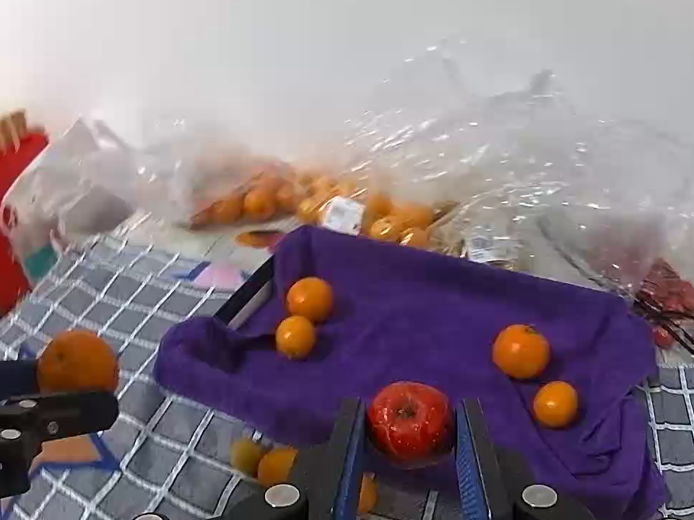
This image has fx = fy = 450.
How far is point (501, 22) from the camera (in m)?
0.409
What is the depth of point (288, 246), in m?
0.412
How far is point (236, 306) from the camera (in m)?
0.356
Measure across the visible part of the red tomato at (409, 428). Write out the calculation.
Physical span: about 2.1 cm
Endpoints: (409, 382), (409, 463)
Span in pixels = 463 - 382 = 81 px
